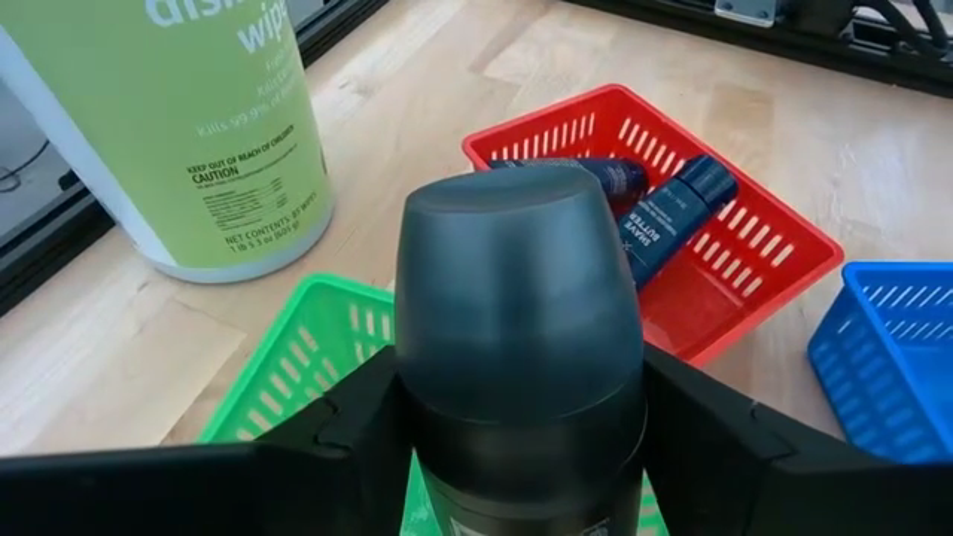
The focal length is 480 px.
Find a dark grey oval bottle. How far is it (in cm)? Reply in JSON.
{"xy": [518, 268], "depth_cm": 7.2}
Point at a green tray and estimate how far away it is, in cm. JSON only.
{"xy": [291, 371], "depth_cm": 19.0}
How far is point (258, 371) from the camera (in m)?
0.172
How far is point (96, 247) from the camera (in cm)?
27.4
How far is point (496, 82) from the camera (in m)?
0.406
